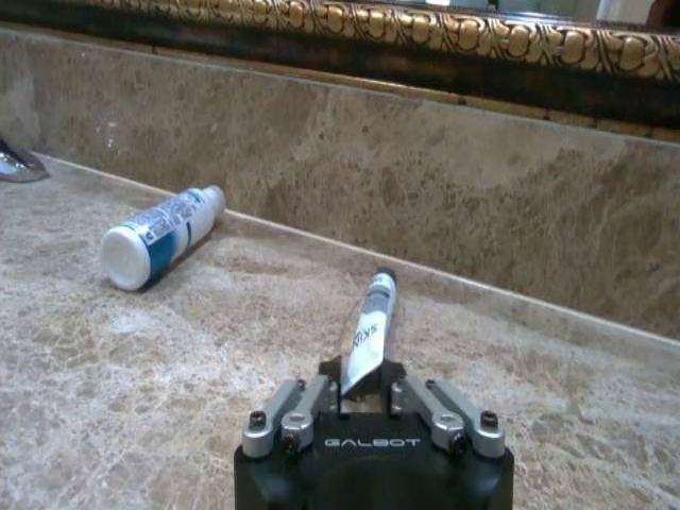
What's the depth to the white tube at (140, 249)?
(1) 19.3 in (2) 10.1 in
(2)
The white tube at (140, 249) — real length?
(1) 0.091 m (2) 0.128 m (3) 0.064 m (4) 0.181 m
(2)
